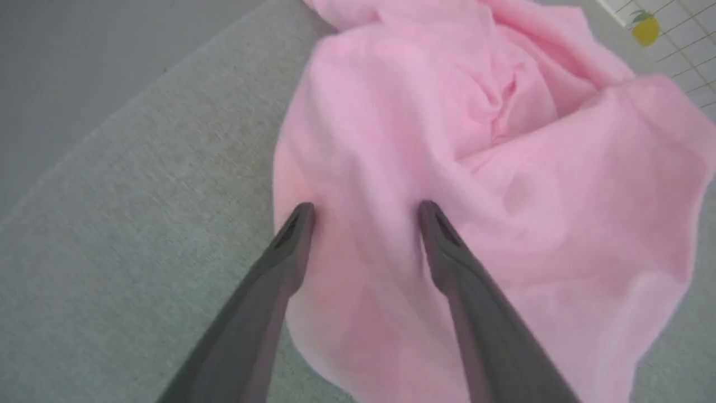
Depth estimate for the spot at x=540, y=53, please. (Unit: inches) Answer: 6.3 in
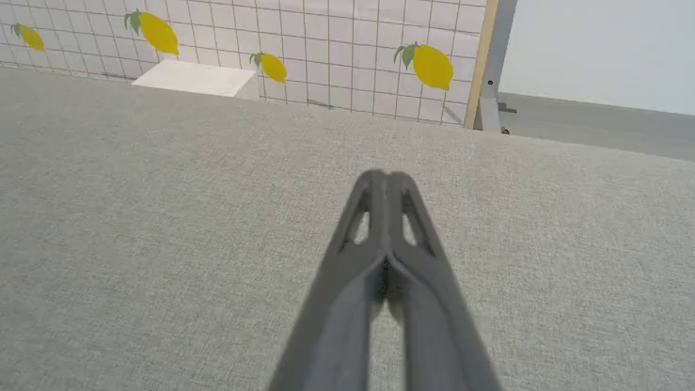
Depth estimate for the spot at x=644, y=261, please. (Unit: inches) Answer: 11.7 in
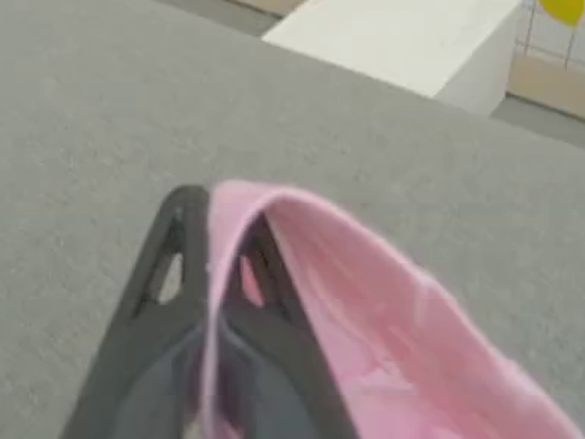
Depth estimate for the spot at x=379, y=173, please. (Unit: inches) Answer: 15.7 in
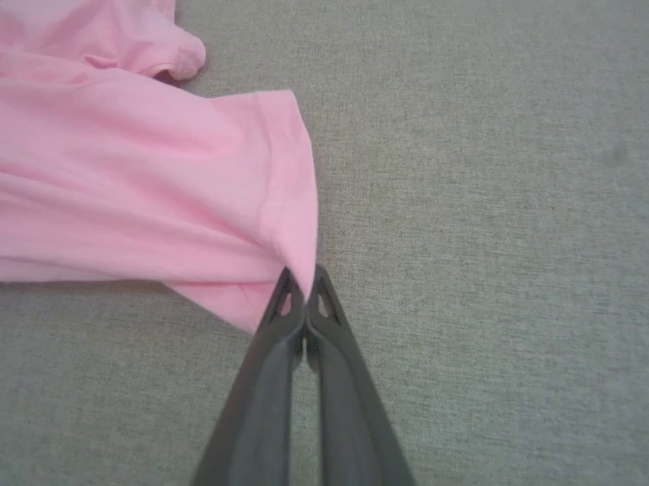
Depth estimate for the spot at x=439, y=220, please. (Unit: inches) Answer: 6.1 in
